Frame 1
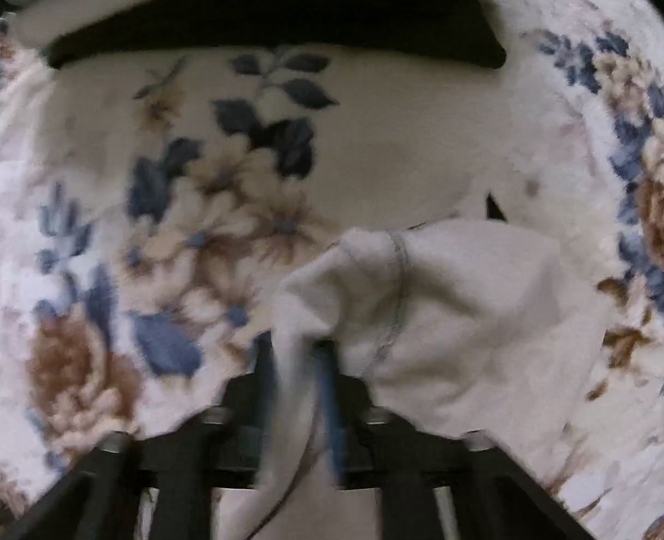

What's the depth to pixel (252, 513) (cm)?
About 16.3 cm.
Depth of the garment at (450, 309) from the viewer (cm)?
Maybe 13.0 cm.
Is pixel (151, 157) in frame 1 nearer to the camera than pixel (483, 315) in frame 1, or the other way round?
Pixel (483, 315) in frame 1, I think.
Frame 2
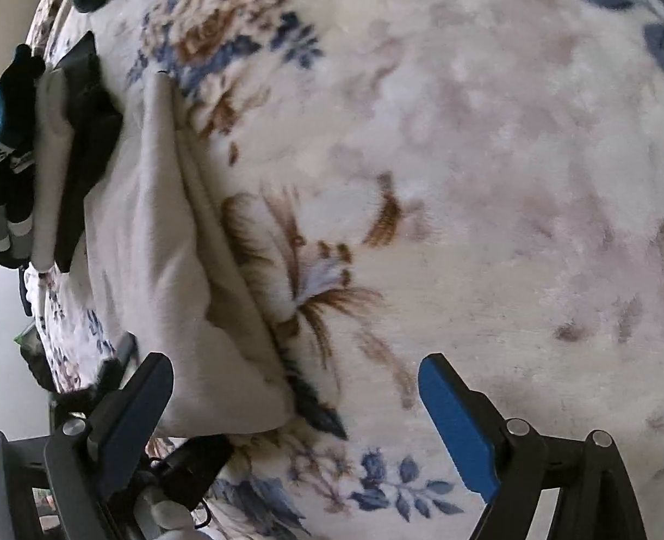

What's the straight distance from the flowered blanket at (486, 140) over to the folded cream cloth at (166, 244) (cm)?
Straight line: 18.4 cm.
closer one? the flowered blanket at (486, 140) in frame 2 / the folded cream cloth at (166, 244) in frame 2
The flowered blanket is closer to the camera.
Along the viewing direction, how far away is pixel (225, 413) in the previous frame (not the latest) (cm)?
It's 7.8 cm away.
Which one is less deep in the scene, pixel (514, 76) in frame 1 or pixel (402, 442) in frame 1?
Pixel (402, 442) in frame 1 is closer to the camera.
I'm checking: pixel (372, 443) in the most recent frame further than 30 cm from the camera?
No
